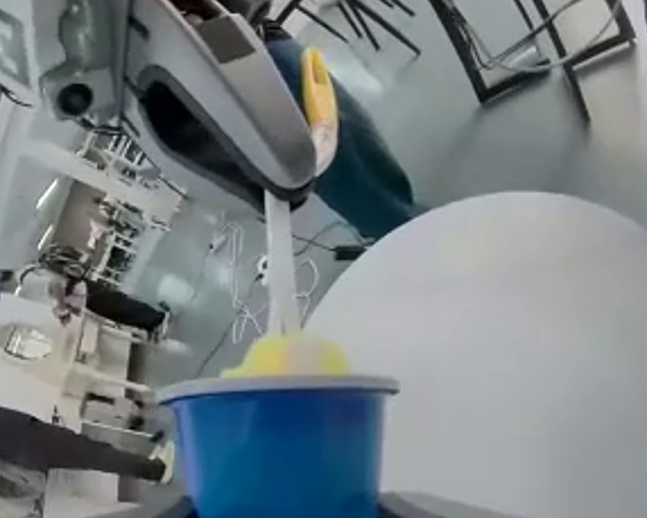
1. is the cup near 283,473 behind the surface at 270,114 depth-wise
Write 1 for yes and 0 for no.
0
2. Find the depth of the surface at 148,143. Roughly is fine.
approximately 16 cm
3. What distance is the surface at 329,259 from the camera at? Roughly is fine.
approximately 178 cm
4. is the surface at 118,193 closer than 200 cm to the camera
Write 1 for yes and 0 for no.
0
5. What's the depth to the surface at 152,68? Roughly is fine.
approximately 13 cm
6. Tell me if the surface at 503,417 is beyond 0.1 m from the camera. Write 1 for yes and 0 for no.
1
